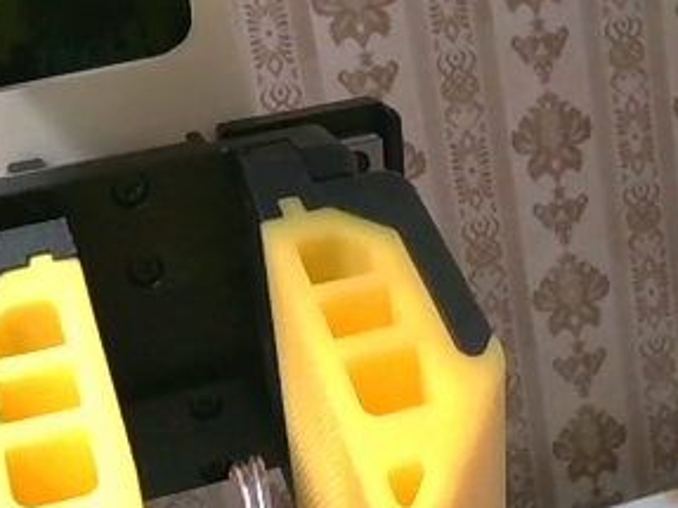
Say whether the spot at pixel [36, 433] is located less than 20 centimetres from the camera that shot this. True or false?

true

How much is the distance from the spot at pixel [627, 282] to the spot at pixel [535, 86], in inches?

About 7.4 inches, straight-line.

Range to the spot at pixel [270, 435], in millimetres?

About 178 millimetres.

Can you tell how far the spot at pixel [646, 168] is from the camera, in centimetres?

Estimated at 78.8 centimetres.

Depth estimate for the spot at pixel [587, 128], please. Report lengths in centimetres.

Approximately 76.9 centimetres.

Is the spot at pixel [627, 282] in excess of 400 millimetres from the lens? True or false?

true

